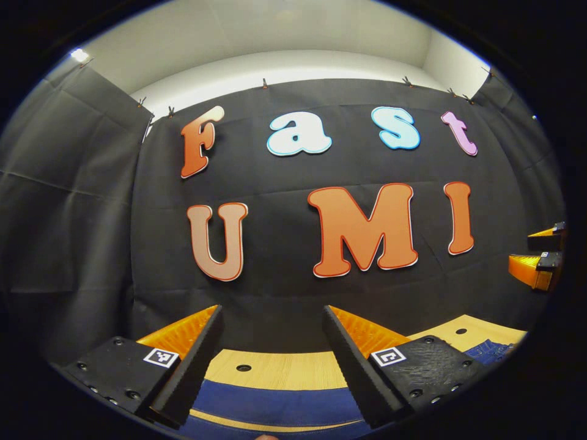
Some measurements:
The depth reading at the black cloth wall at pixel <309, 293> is 60.2 cm.
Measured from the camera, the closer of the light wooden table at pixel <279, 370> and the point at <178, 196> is the light wooden table at pixel <279, 370>.
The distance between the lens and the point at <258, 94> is 74.9 cm.
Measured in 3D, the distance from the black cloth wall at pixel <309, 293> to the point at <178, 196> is 69.2 cm.
